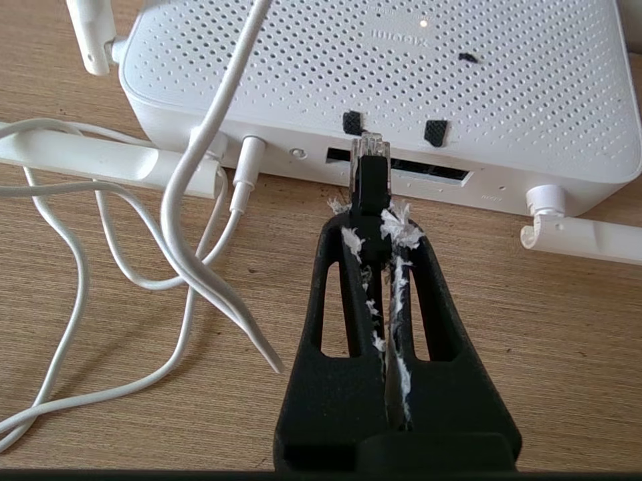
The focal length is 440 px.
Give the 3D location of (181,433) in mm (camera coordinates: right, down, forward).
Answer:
(-48, 67, 151)

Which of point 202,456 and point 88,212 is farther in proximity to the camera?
point 88,212

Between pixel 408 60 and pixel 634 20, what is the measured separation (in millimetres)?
175

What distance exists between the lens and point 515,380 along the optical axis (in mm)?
165

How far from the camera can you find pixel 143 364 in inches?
6.24

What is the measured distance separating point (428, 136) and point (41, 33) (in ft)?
0.637

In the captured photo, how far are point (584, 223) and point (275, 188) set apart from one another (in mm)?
125

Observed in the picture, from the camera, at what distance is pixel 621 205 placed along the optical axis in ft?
0.647

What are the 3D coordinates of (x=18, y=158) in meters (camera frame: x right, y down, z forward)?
(-0.108, -0.029, 0.158)

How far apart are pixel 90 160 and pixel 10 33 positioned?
11.2cm

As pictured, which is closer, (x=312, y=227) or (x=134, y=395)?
(x=134, y=395)

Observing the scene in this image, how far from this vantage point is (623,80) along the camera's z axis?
0.179 meters

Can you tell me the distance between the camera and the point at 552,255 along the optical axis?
18.6 cm

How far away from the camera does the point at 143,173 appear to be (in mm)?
159

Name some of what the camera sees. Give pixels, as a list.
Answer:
- clear-tipped plug [370, 149]

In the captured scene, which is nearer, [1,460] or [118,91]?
[1,460]

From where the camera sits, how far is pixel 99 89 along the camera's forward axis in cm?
20.3

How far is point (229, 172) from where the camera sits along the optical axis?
19.2 cm
